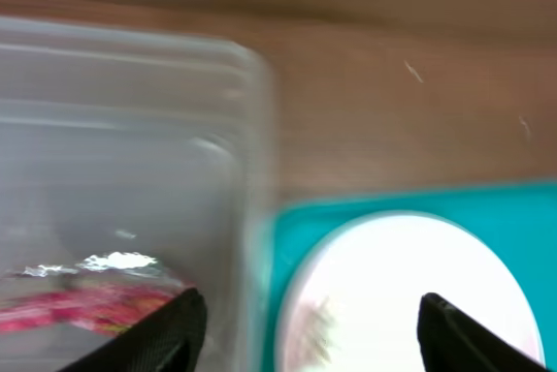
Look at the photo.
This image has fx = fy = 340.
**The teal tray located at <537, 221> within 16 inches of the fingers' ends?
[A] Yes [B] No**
[A] Yes

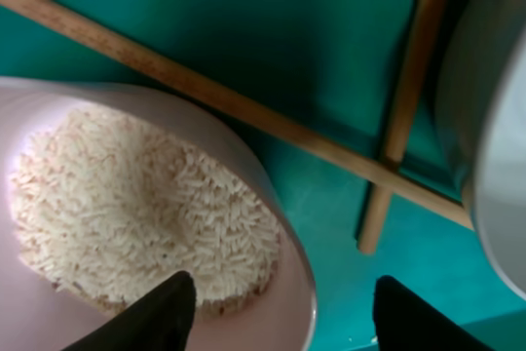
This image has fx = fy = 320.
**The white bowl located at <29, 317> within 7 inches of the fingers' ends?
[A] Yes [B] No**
[A] Yes

